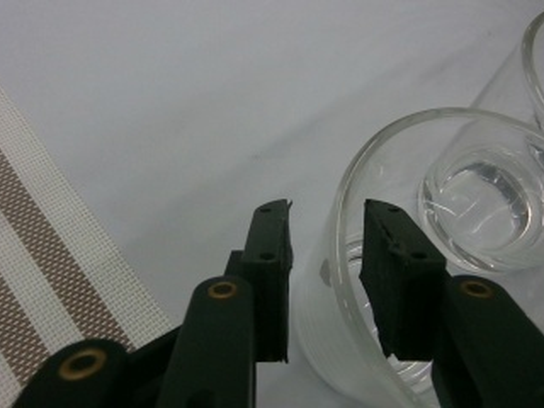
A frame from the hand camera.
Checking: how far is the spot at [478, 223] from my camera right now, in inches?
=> 6.7 in.
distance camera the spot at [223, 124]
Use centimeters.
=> 18.1 cm.
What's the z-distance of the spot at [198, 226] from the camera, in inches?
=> 6.2 in.
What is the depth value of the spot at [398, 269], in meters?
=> 0.076 m.
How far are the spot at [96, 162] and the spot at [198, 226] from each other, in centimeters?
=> 5.4 cm.
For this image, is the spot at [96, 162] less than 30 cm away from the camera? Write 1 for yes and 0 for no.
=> 1
